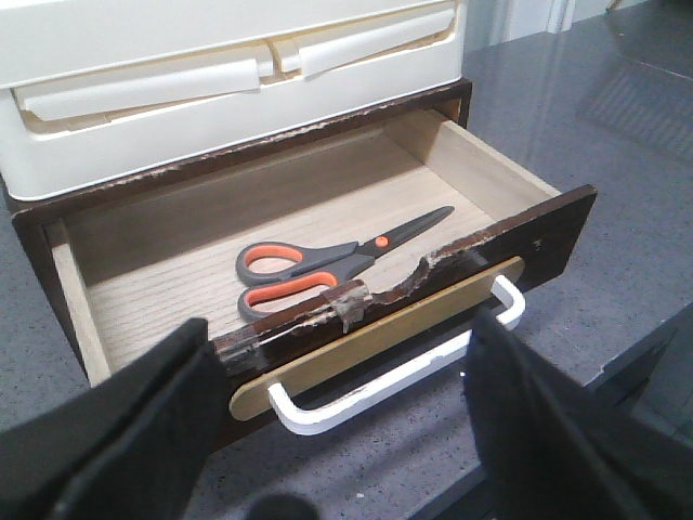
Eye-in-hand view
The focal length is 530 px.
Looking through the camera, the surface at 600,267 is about 56.0 centimetres away.
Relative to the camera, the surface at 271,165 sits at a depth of 48.7 centimetres.
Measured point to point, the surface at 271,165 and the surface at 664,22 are 110.4 centimetres apart.
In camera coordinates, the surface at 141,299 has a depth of 36.4 centimetres.
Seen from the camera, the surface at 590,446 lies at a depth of 7.0 centimetres.
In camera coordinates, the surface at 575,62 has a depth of 100.7 centimetres.
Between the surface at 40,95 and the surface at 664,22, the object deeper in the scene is the surface at 664,22.
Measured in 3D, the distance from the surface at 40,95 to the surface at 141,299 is 14.8 centimetres.
